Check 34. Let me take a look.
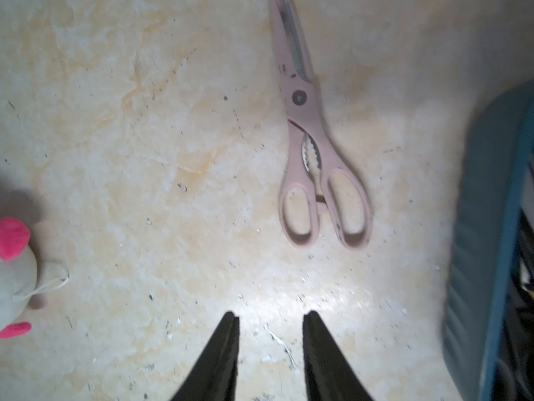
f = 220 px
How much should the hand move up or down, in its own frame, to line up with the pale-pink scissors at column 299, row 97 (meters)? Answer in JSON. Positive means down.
{"down_m": -0.075}
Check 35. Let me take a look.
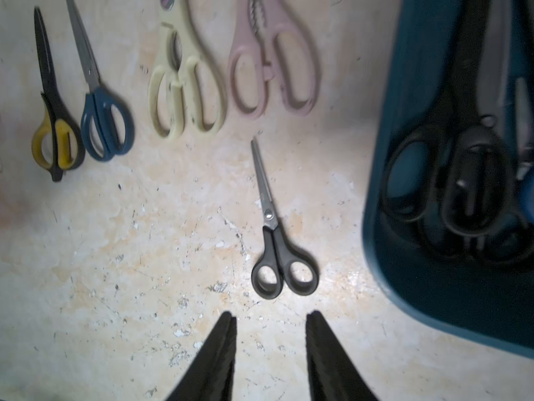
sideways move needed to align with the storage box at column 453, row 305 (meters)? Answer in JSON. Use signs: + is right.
{"right_m": 0.110}
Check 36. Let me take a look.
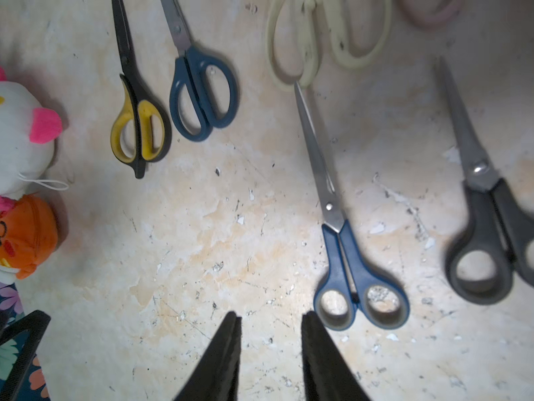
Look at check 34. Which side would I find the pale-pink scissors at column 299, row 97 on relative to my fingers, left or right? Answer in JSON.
{"estimate": "right"}
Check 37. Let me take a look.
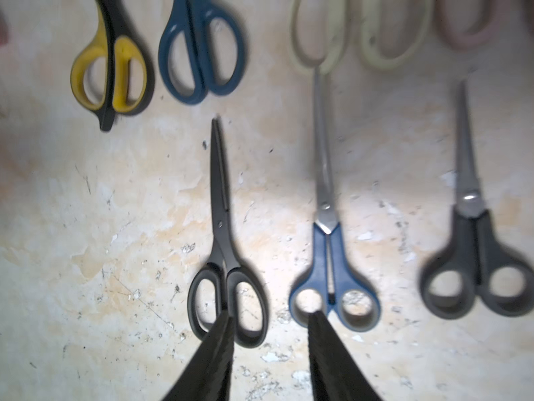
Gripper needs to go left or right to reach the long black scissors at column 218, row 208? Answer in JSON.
{"estimate": "left"}
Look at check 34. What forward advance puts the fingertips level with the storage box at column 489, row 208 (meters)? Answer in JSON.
{"estimate_m": 0.052}
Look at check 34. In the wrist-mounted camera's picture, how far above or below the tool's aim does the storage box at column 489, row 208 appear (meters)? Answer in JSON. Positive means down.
{"down_m": -0.025}
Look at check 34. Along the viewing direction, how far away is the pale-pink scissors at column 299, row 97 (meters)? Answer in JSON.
{"estimate_m": 0.178}
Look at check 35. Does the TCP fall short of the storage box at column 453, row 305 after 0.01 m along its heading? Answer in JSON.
{"estimate": true}
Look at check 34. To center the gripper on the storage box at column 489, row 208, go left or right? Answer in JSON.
{"estimate": "right"}
